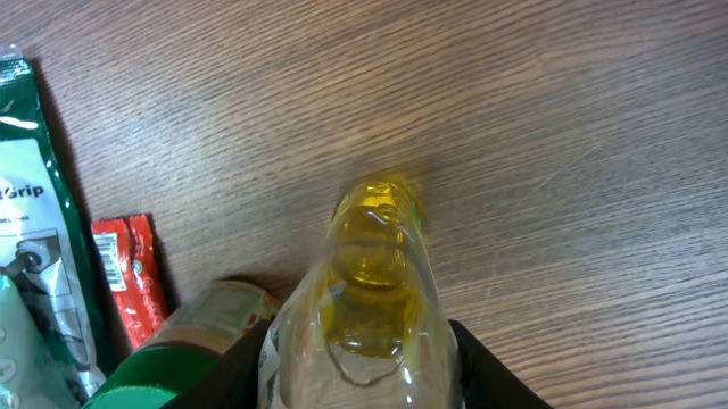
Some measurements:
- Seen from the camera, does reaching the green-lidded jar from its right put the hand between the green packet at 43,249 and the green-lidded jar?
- no
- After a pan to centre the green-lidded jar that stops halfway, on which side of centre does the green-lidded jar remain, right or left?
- left
